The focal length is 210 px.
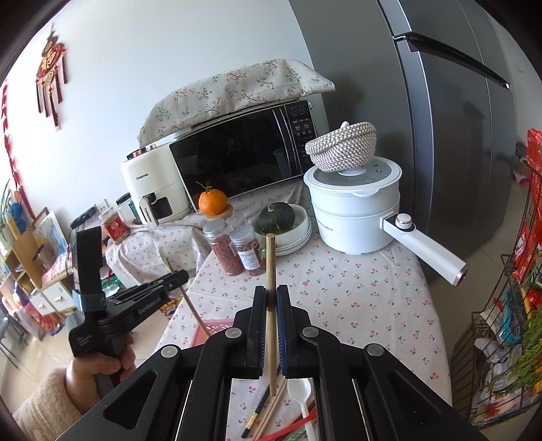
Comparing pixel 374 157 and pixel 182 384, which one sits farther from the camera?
pixel 374 157

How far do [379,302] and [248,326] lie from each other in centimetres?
36.2

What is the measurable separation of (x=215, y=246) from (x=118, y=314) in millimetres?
356

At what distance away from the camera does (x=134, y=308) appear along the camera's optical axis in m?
0.147

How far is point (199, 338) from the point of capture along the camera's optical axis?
298mm

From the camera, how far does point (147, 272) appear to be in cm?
73.3

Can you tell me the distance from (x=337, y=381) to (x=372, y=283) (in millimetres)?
400

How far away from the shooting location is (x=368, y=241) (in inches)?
17.19

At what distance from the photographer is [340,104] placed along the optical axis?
2.148ft

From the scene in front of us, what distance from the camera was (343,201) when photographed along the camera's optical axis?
39.1cm

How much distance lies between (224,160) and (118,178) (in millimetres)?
694

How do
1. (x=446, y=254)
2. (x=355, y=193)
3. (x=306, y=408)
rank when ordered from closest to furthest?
(x=306, y=408)
(x=446, y=254)
(x=355, y=193)

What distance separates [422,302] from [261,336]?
390mm

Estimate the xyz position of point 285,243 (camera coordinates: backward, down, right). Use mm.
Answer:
(-512, 12, 31)

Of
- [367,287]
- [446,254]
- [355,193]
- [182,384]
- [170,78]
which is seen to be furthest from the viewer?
[170,78]

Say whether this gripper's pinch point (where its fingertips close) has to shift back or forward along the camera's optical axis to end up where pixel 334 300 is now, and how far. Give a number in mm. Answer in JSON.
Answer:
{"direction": "forward", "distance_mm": 269}

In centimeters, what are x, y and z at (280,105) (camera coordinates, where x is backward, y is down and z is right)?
(-52.6, -39.3, 2.3)

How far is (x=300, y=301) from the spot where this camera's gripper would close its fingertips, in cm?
31.3

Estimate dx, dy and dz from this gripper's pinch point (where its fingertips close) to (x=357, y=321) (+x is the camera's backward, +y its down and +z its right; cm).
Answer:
(-21.3, 11.7, 15.6)

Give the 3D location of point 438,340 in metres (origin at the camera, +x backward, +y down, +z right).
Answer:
(-0.241, 0.174, 0.286)

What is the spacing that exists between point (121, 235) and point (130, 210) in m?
0.117

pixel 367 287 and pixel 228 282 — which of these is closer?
pixel 367 287

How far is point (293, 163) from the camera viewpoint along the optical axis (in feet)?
2.067

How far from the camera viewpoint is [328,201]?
1.371 feet

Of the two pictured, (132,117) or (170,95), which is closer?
(170,95)

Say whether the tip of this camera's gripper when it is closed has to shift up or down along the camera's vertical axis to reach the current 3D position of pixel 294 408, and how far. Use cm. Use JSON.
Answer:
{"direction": "down", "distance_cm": 22.5}

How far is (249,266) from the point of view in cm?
49.8
